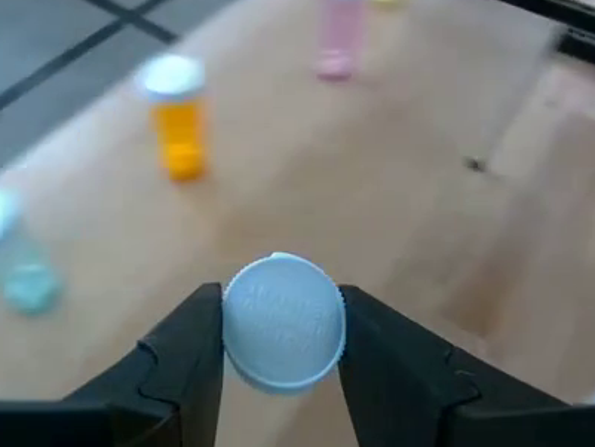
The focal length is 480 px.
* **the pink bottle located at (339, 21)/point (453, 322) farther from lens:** point (453, 322)
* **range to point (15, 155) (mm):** 1497
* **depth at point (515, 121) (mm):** 507
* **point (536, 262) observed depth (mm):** 414
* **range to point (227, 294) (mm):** 99
